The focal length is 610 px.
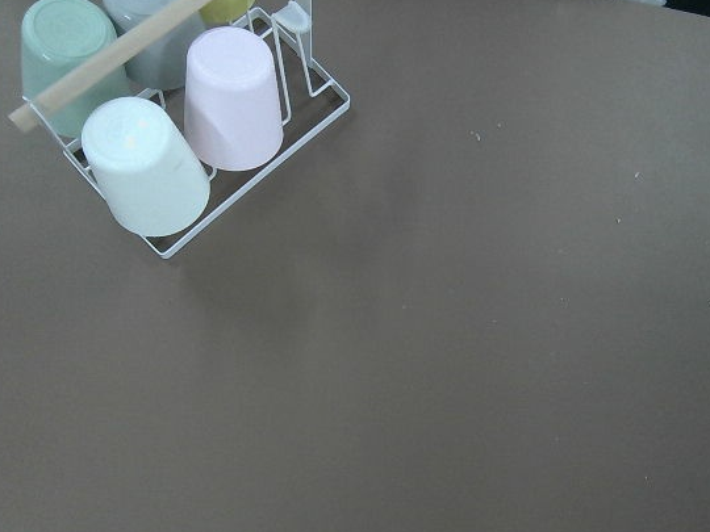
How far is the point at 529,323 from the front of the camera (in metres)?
0.56

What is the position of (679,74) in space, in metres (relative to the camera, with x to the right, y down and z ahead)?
(0.343, -0.204, 0.638)

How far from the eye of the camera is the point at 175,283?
0.54 metres

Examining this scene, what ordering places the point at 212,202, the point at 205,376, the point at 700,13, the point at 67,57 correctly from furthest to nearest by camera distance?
1. the point at 700,13
2. the point at 212,202
3. the point at 205,376
4. the point at 67,57

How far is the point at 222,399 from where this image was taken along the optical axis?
0.52 meters

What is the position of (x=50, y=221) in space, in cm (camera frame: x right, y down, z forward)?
(-26.6, -3.9, 54.9)

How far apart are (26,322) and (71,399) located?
0.08 meters

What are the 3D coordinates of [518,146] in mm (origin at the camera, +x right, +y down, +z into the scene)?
(162, -119, 602)

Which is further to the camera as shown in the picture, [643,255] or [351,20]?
[351,20]

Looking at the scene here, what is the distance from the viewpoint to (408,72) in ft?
2.02

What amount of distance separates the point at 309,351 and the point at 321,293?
53 mm

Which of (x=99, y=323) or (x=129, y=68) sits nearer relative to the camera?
(x=129, y=68)

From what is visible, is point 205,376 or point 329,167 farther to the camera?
point 329,167

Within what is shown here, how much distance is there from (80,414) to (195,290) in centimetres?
13.6

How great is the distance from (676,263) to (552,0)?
30.6 cm

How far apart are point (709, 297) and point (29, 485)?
2.047ft

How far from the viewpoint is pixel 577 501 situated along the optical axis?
20.45 inches

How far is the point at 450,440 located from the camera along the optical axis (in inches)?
20.66

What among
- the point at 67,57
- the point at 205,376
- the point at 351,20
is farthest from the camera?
the point at 351,20

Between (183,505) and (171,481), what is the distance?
0.02 metres

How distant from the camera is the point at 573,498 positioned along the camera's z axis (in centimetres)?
52.0

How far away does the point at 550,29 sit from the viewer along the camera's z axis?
639mm

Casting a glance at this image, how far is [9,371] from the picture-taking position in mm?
514
